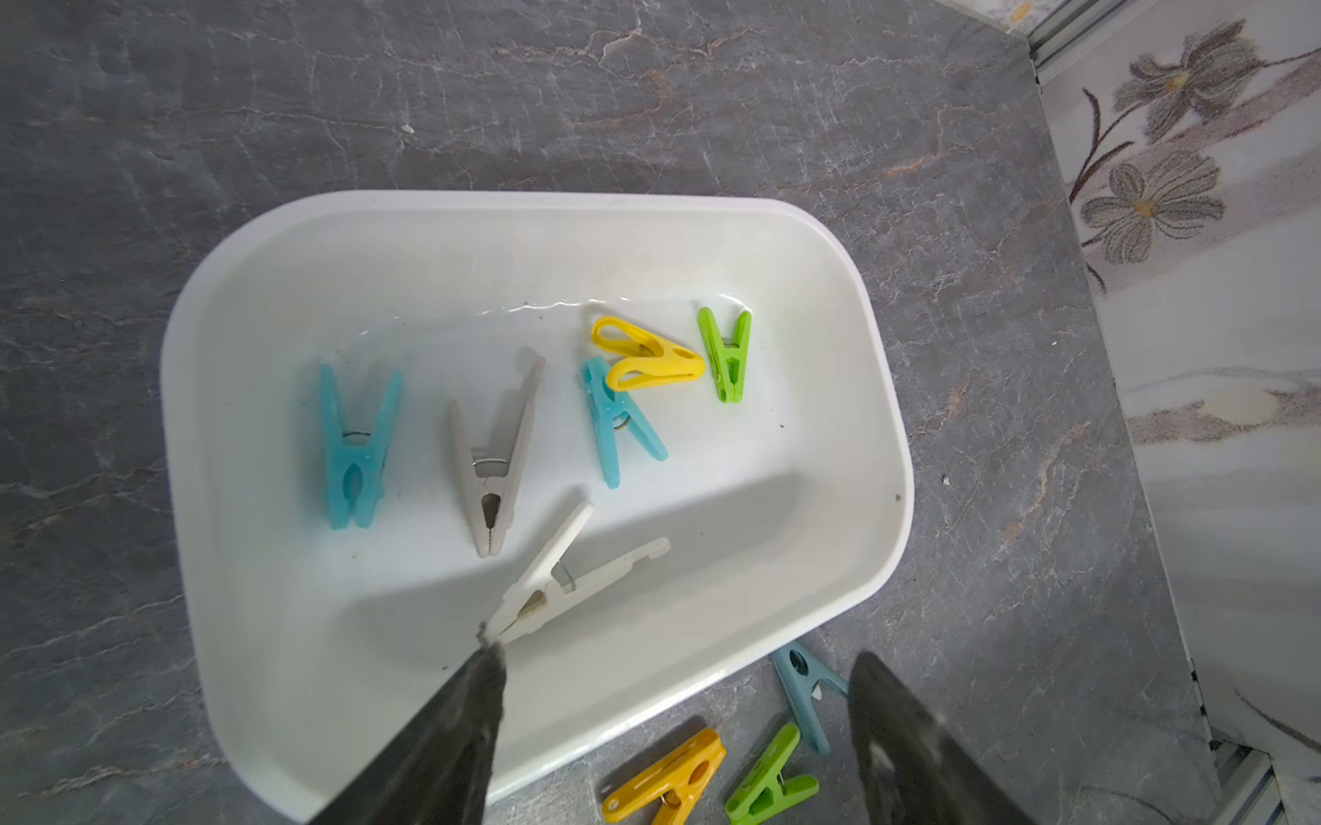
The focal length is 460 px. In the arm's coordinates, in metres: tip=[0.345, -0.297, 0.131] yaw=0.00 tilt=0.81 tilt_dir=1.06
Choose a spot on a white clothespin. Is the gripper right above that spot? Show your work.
White clothespin: pixel (539, 599)
Going straight down, the gripper lands at: (555, 595)
Error right in the picture ≈ -0.005 m
Error up in the picture ≈ -0.002 m
Picture right, in the arm's axes = (cos(yaw), sin(yaw)) = (cos(0.00), sin(0.00)) = (1.000, 0.000)
Picture up, in the arm's axes = (-sin(yaw), cos(yaw)) = (0.000, 1.000)
Move = error right · picture right + error up · picture up = -0.005 · (1.000, 0.000) + (-0.002) · (0.000, 1.000) = (-0.005, -0.002) m
Goal = tip + move = (0.345, -0.297) + (-0.005, -0.002) = (0.340, -0.299) m
Length of the move = √((-0.005)² + (-0.002)²) = 0.005 m
Lined up (within 0.02 m)? 0.005 < 0.02, so yes
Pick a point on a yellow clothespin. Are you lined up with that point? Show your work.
Yellow clothespin: pixel (662, 362)
Going straight down, the gripper lands at: (555, 595)
Error right in the picture ≈ 0.042 m
Error up in the picture ≈ 0.094 m
Picture right, in the arm's axes = (cos(yaw), sin(yaw)) = (cos(0.00), sin(0.00)) = (1.000, 0.000)
Picture up, in the arm's axes = (-sin(yaw), cos(yaw)) = (0.000, 1.000)
Move = error right · picture right + error up · picture up = 0.042 · (1.000, 0.000) + 0.094 · (0.000, 1.000) = (0.042, 0.094) m
Goal = tip + move = (0.345, -0.297) + (0.042, 0.094) = (0.387, -0.203) m
Length of the move = √(0.042² + 0.094²) = 0.103 m
Lined up (within 0.02 m)? 0.103 ≥ 0.02, so no
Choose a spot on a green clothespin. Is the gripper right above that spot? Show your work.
Green clothespin: pixel (764, 797)
Going straight down, the gripper lands at: (555, 595)
Error right in the picture ≈ 0.105 m
Error up in the picture ≈ -0.094 m
Picture right, in the arm's axes = (cos(yaw), sin(yaw)) = (cos(0.00), sin(0.00)) = (1.000, 0.000)
Picture up, in the arm's axes = (-sin(yaw), cos(yaw)) = (0.000, 1.000)
Move = error right · picture right + error up · picture up = 0.105 · (1.000, 0.000) + (-0.094) · (0.000, 1.000) = (0.105, -0.094) m
Goal = tip + move = (0.345, -0.297) + (0.105, -0.094) = (0.450, -0.391) m
Length of the move = √(0.105² + (-0.094)²) = 0.141 m
Lined up (within 0.02 m)? 0.141 ≥ 0.02, so no
